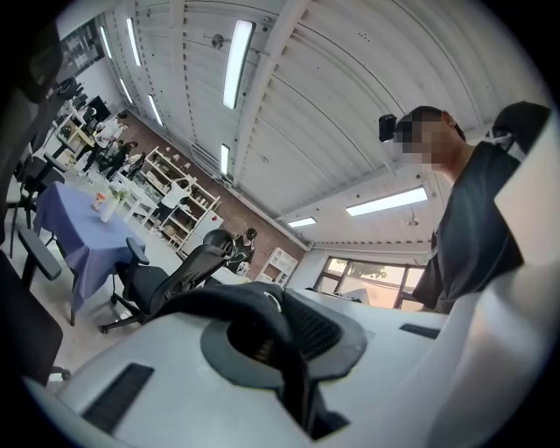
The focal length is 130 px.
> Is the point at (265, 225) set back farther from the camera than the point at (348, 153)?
yes
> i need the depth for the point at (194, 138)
The point at (194, 138) sits about 343 cm away.
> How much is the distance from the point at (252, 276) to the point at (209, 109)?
Best guess: 503 cm.
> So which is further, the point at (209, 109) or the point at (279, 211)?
The farther one is the point at (279, 211).
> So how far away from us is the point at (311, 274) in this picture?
Depth: 446 cm.
